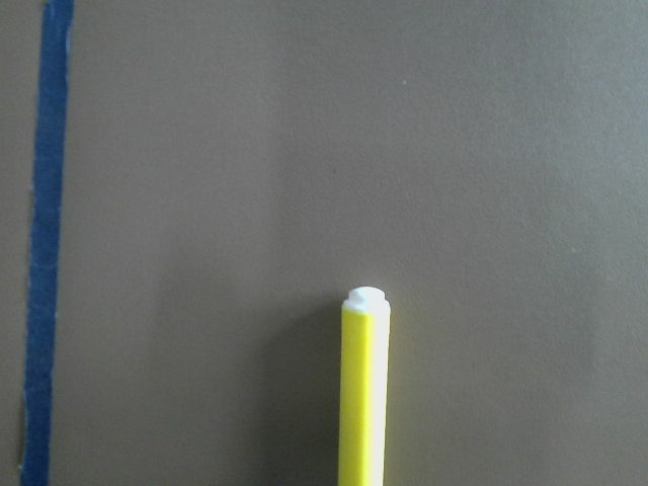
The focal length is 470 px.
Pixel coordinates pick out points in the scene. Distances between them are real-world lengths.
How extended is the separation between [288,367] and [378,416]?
0.115ft

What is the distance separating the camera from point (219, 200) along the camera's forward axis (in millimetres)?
160

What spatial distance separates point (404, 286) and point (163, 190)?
0.292 feet

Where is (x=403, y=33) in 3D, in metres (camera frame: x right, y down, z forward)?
(0.026, -0.070, 0.157)

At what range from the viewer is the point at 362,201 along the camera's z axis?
162mm

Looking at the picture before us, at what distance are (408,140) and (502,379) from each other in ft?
0.301

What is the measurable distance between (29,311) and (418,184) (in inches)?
5.54

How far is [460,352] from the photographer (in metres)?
0.167

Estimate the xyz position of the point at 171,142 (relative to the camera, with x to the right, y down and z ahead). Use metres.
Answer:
(-0.052, -0.033, 0.158)

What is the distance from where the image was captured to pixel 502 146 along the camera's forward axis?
6.36 inches

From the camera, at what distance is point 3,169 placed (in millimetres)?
157

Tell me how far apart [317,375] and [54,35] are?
0.474ft

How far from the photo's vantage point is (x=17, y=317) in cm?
16.1

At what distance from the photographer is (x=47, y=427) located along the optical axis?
0.538 feet

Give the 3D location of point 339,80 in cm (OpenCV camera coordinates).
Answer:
(0.5, -5.4, 15.8)

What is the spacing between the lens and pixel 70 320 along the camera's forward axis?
0.161 metres

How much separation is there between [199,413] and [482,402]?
0.101 m

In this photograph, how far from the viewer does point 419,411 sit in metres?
0.168
